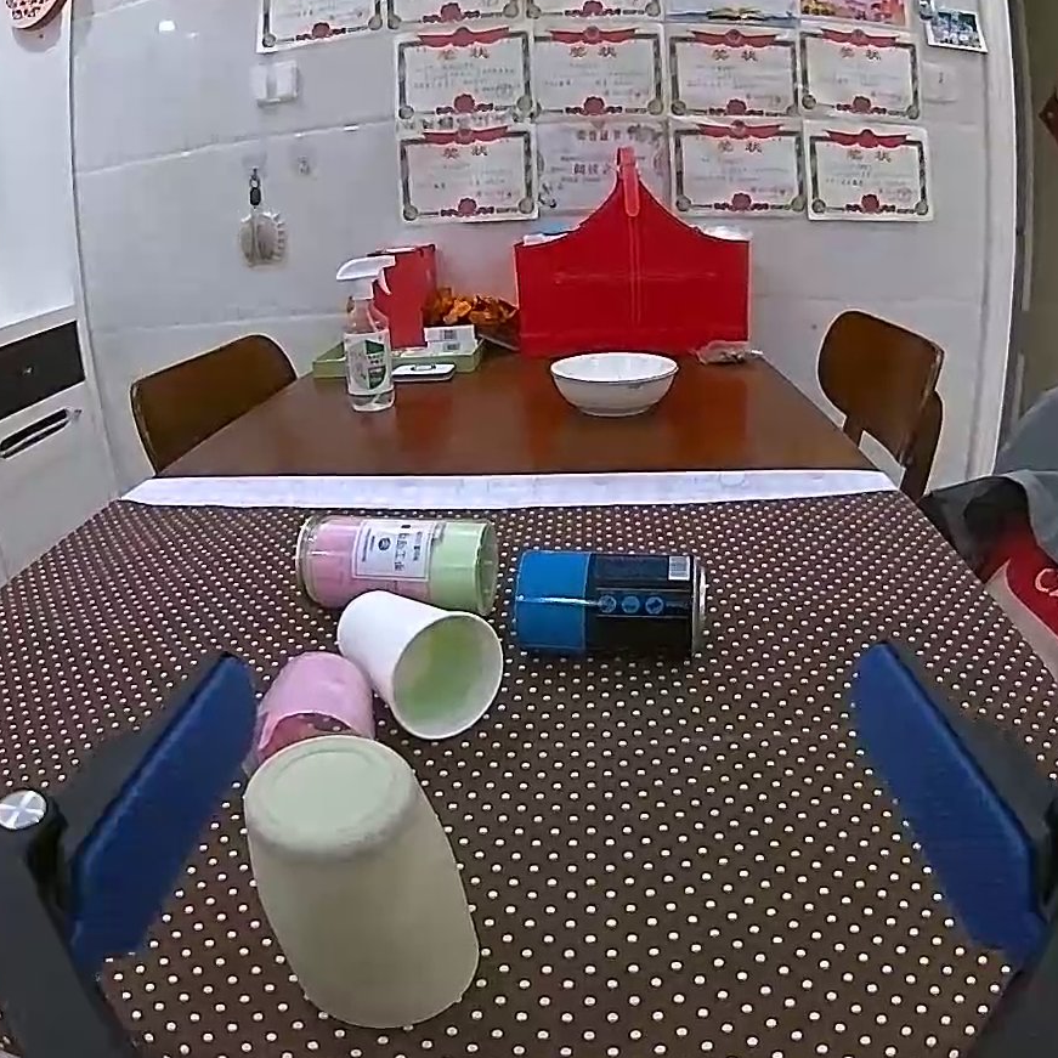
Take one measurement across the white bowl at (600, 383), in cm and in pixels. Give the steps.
Physical size ≈ 14.9 cm
Opposite edges: (555, 383), (671, 383)
Size in pixels = 671 - 555 = 116 px
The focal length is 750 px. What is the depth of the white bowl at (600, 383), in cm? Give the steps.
Depth = focal length × physical size / size in pixels = 750 × 14.9 / 116 = 96.3 cm
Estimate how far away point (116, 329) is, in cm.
156.6
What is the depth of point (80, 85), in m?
1.381
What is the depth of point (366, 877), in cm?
20.0
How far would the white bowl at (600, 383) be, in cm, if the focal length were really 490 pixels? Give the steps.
Depth = focal length × physical size / size in pixels = 490 × 14.9 / 116 = 62.9 cm
